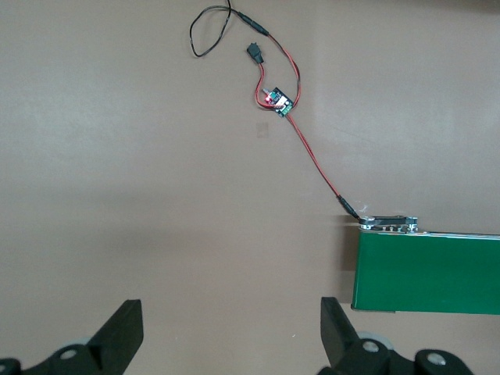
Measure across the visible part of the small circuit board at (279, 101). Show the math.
Actual size ≈ 5.2 cm
Edges: (269, 91), (288, 110)
Size in pixels = √((288 − 269)² + (110 − 91)²) = 27 px
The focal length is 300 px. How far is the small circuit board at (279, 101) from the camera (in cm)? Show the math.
Distance = focal length × actual size / size in pixels = 300 × 5.2 / 27 = 57.8 cm
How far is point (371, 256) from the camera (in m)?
0.56
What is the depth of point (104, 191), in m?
0.60
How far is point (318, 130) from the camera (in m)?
0.60
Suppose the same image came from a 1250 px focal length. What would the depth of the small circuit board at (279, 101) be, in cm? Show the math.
Distance = focal length × actual size / size in pixels = 1250 × 5.2 / 27 = 240.7 cm
